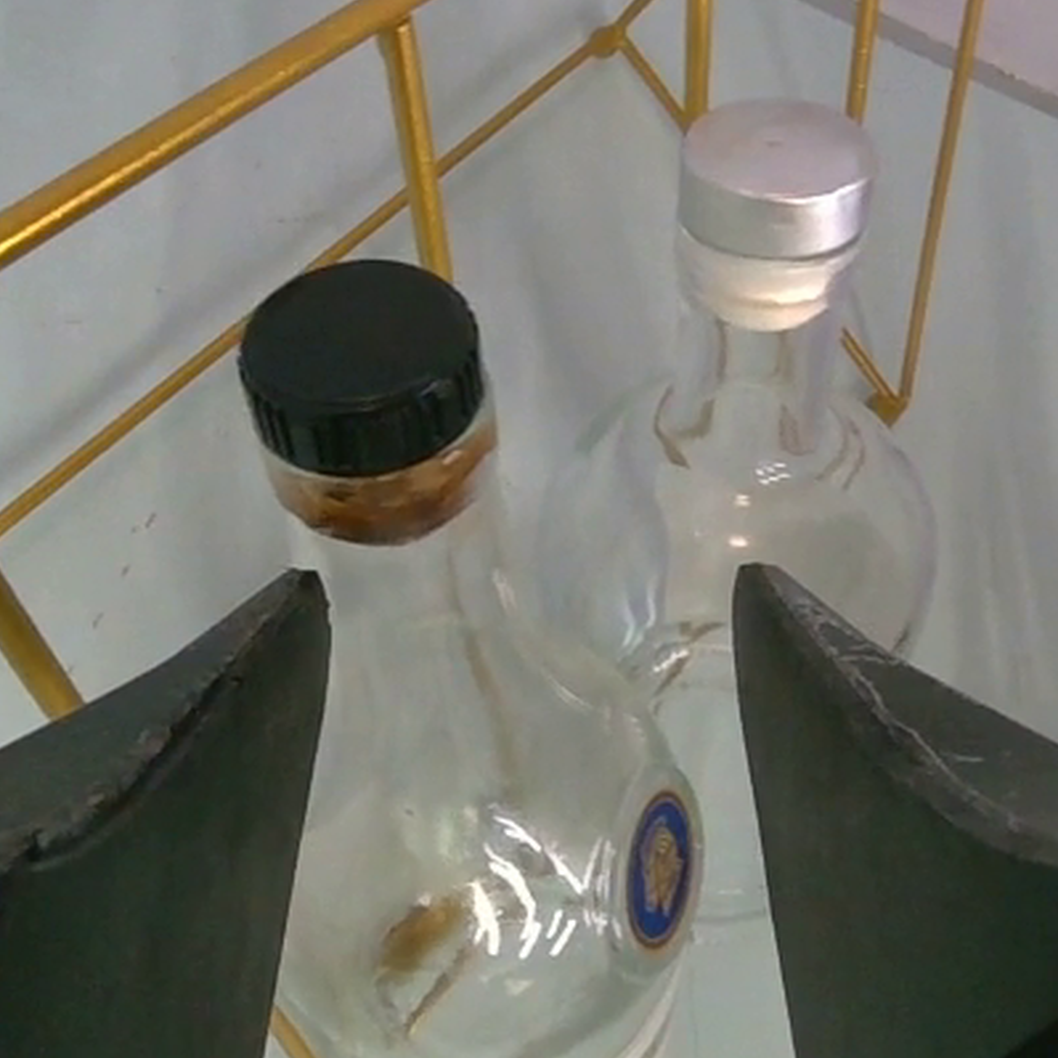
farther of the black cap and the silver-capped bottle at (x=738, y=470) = The silver-capped bottle
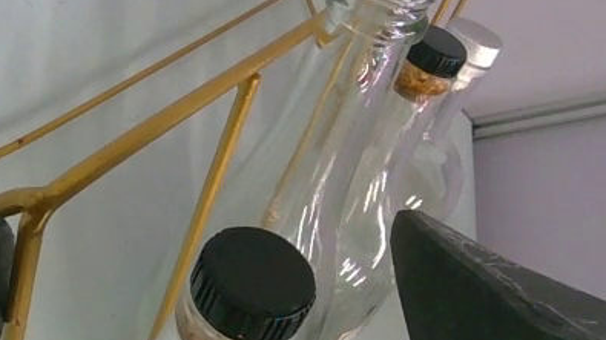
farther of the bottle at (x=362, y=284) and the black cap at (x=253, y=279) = The bottle
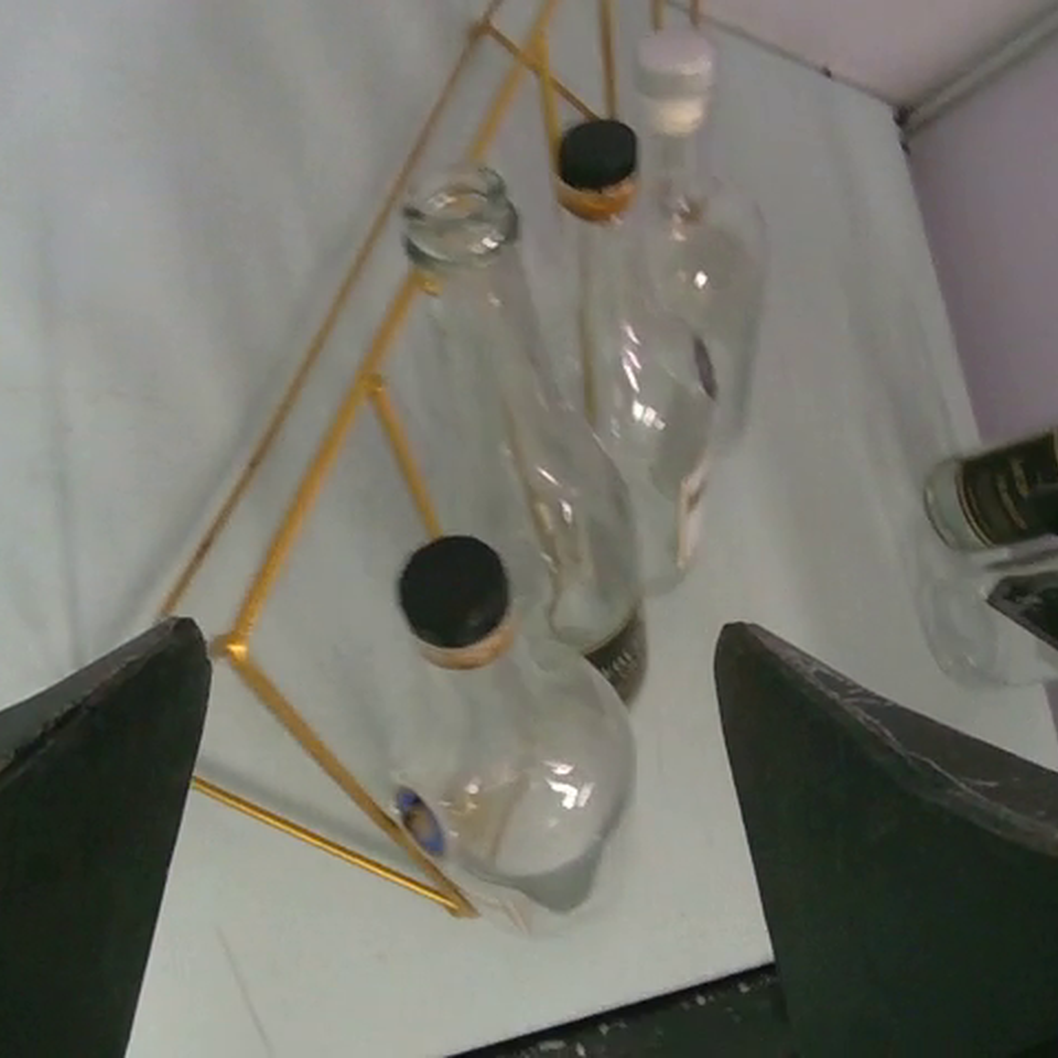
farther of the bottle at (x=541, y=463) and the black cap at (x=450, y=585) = The bottle
